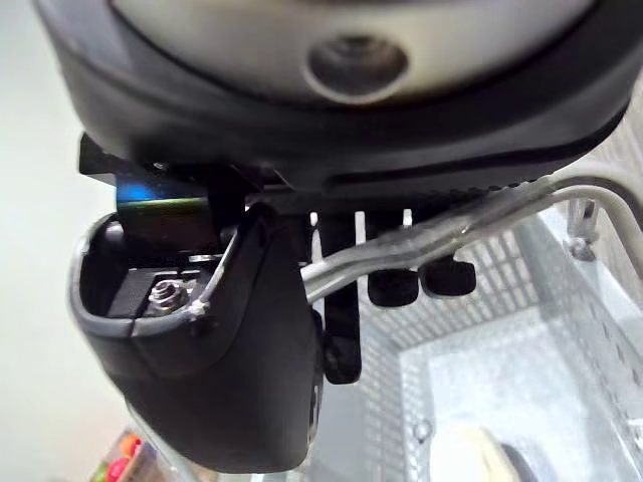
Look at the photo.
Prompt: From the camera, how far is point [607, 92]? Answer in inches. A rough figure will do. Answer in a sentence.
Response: Looking through the camera, point [607, 92] is about 2in away.

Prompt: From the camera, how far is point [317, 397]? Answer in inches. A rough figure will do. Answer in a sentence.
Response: Looking through the camera, point [317, 397] is about 4in away.

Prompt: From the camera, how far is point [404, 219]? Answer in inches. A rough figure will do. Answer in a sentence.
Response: Looking through the camera, point [404, 219] is about 4in away.

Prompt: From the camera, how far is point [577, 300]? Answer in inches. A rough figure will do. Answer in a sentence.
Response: Looking through the camera, point [577, 300] is about 9in away.

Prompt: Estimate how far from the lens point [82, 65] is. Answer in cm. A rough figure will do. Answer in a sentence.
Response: The depth of point [82, 65] is 4cm.

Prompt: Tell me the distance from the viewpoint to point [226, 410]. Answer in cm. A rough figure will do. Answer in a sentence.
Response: From the lens, point [226, 410] is about 6cm away.

